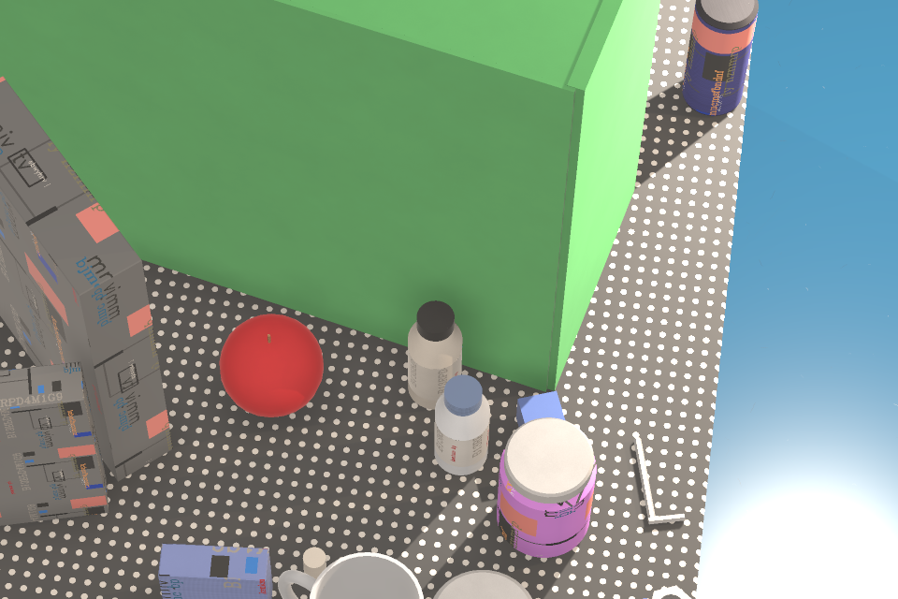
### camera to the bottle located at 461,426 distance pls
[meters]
2.04 meters

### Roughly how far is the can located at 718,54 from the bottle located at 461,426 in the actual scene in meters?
0.41 meters

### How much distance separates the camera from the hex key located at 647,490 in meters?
2.09 meters

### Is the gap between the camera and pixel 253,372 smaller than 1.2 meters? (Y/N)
N

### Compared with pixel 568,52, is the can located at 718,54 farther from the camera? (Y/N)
Y

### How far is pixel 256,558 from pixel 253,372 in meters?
0.16 meters

